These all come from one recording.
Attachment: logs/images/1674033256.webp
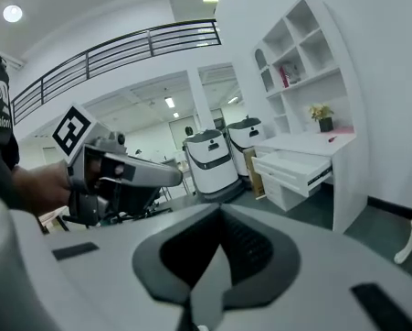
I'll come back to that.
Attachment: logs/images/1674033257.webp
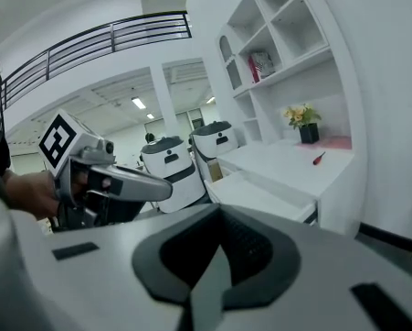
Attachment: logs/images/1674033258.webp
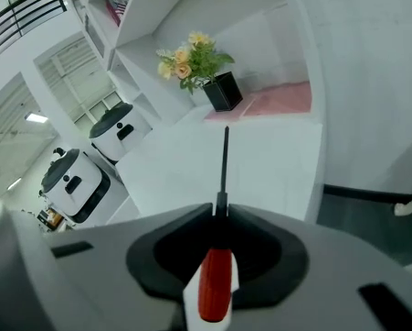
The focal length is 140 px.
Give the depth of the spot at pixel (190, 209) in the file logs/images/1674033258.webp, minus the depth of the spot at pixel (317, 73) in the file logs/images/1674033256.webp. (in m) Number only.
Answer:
-0.62
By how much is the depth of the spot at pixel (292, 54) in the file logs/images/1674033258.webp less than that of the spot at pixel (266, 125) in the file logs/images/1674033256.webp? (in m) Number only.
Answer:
1.83
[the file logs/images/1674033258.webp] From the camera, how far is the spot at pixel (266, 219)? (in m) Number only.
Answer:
0.08
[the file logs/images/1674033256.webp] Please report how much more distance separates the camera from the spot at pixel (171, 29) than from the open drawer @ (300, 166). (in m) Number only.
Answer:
1.26
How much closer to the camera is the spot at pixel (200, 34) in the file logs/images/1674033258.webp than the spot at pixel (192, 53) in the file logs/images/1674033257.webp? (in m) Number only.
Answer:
1.85
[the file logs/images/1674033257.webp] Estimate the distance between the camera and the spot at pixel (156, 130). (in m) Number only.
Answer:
4.64
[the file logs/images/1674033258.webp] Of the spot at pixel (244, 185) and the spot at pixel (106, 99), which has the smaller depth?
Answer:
spot at pixel (244, 185)
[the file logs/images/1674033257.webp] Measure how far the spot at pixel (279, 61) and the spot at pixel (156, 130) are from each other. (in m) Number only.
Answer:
4.50
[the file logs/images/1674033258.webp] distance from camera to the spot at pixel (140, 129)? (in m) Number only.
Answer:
1.30
